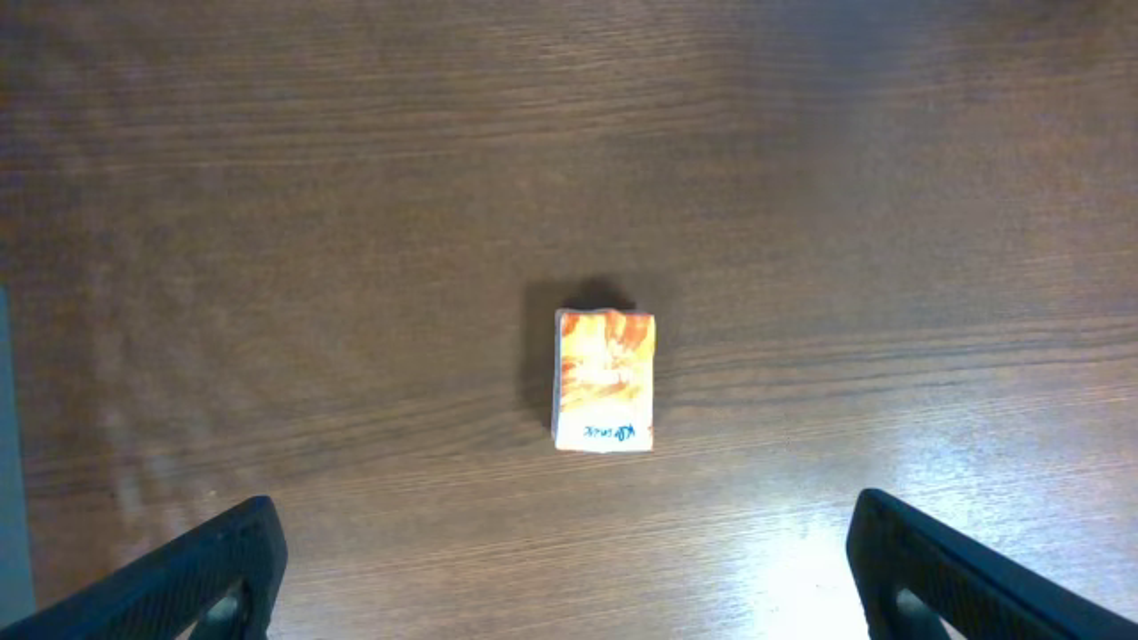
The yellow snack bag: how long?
Approximately 0.076 meters.
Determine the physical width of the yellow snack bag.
Probably around 0.050 meters.
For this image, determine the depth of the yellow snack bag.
Looks like 0.306 meters.
